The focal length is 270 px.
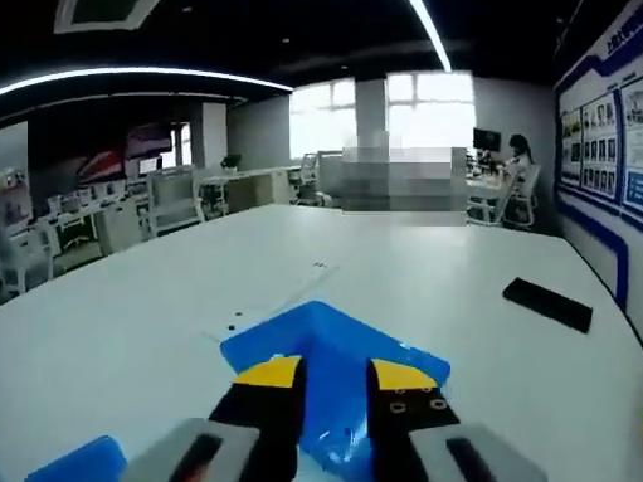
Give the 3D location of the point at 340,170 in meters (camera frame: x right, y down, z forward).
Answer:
(0.151, -0.568, 2.083)

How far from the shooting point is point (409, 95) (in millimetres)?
4016

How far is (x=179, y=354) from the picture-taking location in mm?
271

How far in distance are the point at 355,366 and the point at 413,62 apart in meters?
4.941

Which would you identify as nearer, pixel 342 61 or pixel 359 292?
pixel 359 292

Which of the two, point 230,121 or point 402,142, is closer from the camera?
point 402,142

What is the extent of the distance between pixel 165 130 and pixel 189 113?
3.642 metres

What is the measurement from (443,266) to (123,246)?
2.948 m

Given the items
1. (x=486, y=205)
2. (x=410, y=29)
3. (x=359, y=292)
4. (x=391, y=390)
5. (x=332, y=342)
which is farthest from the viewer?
(x=410, y=29)

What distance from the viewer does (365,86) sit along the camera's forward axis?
4.338 meters

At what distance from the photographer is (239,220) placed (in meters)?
0.902

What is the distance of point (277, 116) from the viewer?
5269 mm

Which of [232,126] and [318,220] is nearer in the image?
[318,220]

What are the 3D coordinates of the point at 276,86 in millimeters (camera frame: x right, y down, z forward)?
(-916, -3063, 4558)

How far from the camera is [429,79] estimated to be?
374.6 cm

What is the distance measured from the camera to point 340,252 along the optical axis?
584 millimetres

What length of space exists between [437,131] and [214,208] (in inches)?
158.06

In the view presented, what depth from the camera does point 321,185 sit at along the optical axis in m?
2.061

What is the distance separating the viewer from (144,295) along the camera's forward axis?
405mm

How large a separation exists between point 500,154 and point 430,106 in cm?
145.3

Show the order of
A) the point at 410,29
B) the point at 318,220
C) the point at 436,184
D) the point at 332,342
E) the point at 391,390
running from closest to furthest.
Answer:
the point at 391,390
the point at 332,342
the point at 318,220
the point at 436,184
the point at 410,29

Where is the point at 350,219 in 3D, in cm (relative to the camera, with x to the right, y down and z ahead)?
(9.4, -6.9, 85.8)

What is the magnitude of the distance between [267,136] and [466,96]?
4.154m
